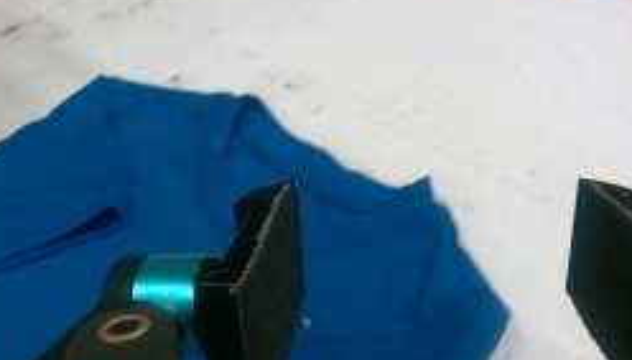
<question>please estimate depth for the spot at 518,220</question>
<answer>Estimated at 24 centimetres.</answer>
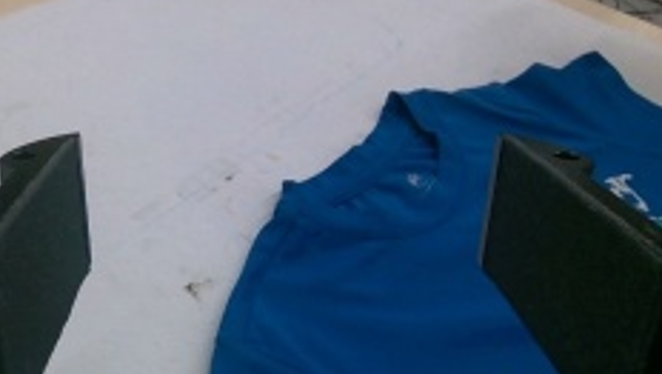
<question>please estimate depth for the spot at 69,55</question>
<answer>Estimated at 37 centimetres.</answer>
